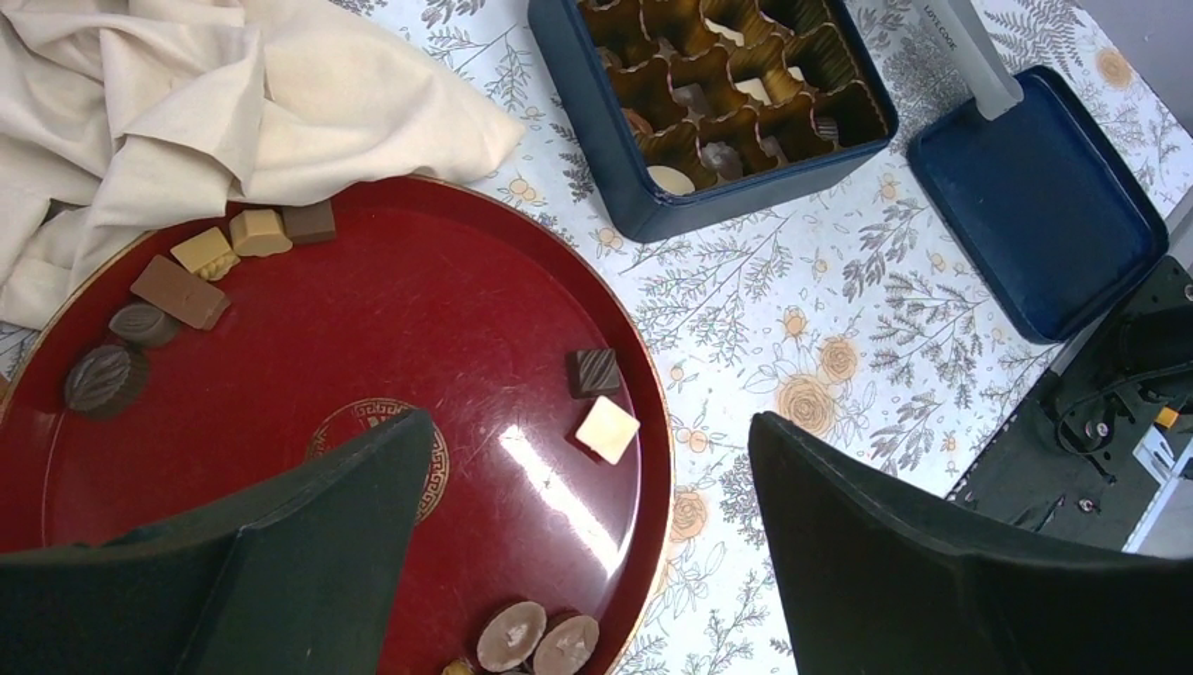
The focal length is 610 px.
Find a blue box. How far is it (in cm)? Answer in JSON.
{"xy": [652, 214], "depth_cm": 33.5}
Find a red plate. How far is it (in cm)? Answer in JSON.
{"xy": [428, 312], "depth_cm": 32.5}
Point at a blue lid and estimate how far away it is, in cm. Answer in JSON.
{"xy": [1037, 196], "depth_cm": 47.0}
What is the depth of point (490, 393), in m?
0.325
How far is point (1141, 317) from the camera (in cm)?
44.2
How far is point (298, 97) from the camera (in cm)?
30.2
